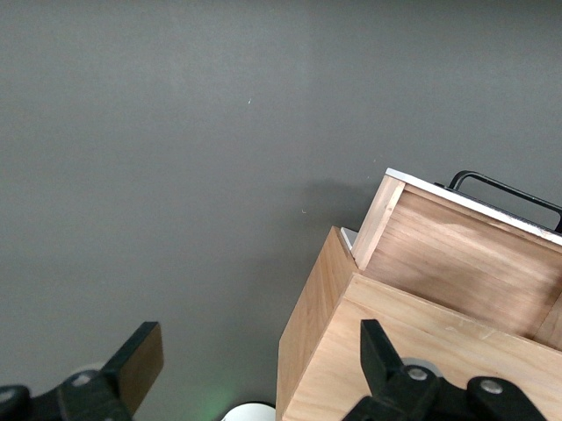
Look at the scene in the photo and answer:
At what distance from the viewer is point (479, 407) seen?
0.091 meters

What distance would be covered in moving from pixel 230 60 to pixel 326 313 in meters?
0.408

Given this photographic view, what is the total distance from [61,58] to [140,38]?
0.136m

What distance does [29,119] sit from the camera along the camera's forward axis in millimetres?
565

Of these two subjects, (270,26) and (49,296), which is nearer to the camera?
(270,26)

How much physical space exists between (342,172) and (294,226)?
0.410 ft

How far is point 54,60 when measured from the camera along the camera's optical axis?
1.777ft

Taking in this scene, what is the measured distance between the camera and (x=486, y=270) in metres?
0.484

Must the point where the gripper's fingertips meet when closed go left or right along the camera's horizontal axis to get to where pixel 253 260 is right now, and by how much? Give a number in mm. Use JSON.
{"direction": "left", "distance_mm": 45}

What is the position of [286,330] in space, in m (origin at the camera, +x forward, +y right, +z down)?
(0.644, 0.006, 0.220)

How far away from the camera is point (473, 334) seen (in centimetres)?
41.4

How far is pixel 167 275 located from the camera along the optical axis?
631 millimetres

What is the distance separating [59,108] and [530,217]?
0.826 metres

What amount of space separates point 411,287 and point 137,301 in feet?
1.616

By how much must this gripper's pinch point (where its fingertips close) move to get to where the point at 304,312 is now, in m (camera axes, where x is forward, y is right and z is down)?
(0.392, 0.044, 0.099)

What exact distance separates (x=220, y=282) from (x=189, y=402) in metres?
0.284

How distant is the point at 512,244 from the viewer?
18.66 inches

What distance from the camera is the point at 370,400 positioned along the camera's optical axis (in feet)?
0.284

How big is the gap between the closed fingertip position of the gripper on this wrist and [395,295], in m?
0.280

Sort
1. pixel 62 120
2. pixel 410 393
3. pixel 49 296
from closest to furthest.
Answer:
pixel 410 393
pixel 62 120
pixel 49 296

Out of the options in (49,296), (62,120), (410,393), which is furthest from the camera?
(49,296)

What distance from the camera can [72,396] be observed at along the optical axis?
0.097 meters

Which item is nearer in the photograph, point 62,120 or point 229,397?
point 62,120

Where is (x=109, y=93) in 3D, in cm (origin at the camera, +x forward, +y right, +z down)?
(55.2, -28.5, -19.8)

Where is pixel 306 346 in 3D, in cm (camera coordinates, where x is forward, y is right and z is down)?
(47.1, 3.2, 18.3)

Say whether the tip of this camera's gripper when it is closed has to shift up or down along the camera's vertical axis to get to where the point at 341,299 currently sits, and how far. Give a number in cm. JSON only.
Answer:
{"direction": "down", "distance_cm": 4.0}
